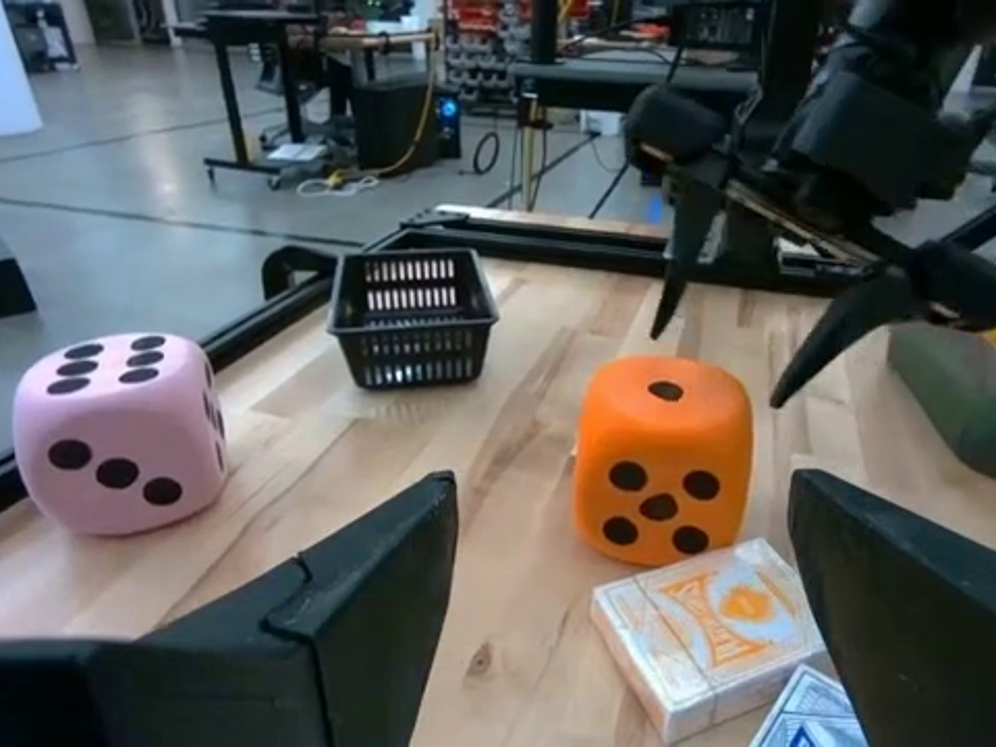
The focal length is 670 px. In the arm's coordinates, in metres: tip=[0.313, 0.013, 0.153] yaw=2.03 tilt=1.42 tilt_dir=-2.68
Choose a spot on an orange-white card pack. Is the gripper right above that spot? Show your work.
Orange-white card pack: at (708, 625)
Going straight down, the gripper lands: below the picture
Gap right in the picture ~ 0.051 m
Gap up in the picture ~ 0.108 m
Picture right, in the arm's axes = (cos(yaw), sin(yaw)) = (cos(2.03), sin(2.03)) = (-0.443, 0.896)
Picture up, in the arm's axes = (-sin(yaw), cos(yaw)) = (-0.896, -0.443)
Move = gap right * picture right + gap up * picture up = 0.051 * (-0.443, 0.896) + 0.108 * (-0.896, -0.443) = (-0.119, -0.002) m
New position = tip + move = (0.313, 0.013) + (-0.119, -0.002) = (0.194, 0.011) m
Length of the move = sqrt((-0.119)**2 + (-0.002)**2) = 0.119 m
Lined up (within 0.02 m)? 0.119 >= 0.02, so no
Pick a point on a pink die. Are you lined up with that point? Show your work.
Pink die: at (117, 411)
Going straight down, the gripper lands: below the picture
Gap right in the picture ~ -0.218 m
Gap up in the picture ~ 0.176 m
Picture right, in the arm's axes = (cos(yaw), sin(yaw)) = (cos(2.03), sin(2.03)) = (-0.443, 0.896)
Picture up, in the arm's axes = (-sin(yaw), cos(yaw)) = (-0.896, -0.443)
Move = gap right * picture right + gap up * picture up = -0.218 * (-0.443, 0.896) + 0.176 * (-0.896, -0.443) = (-0.061, -0.273) m
New position = tip + move = (0.313, 0.013) + (-0.061, -0.273) = (0.252, -0.260) m
Length of the move = sqrt((-0.061)**2 + (-0.273)**2) = 0.280 m
Lined up (within 0.02 m)? 0.280 >= 0.02, so no
